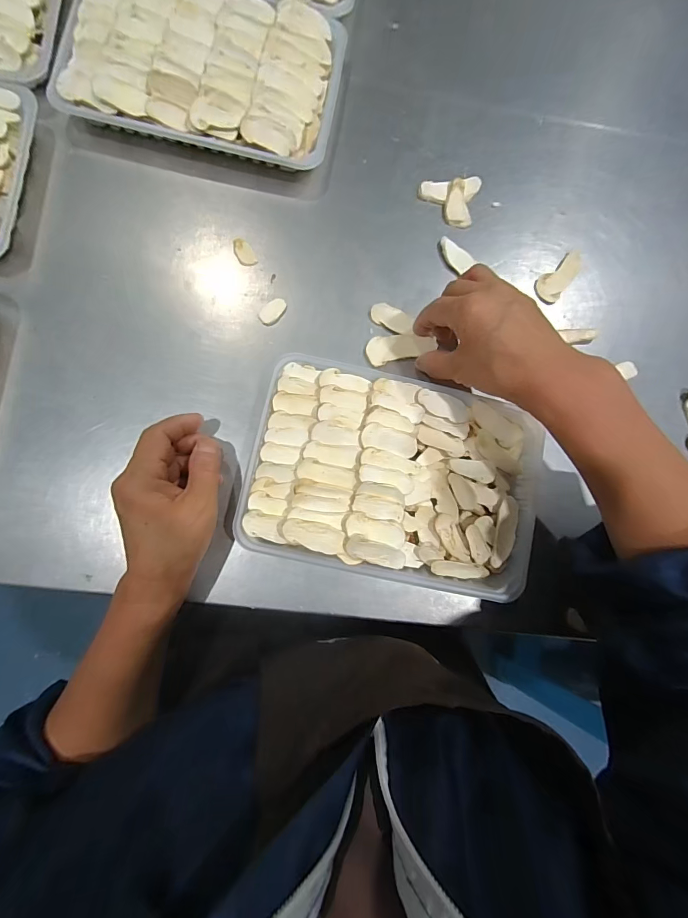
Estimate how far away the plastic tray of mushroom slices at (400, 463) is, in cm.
32.4
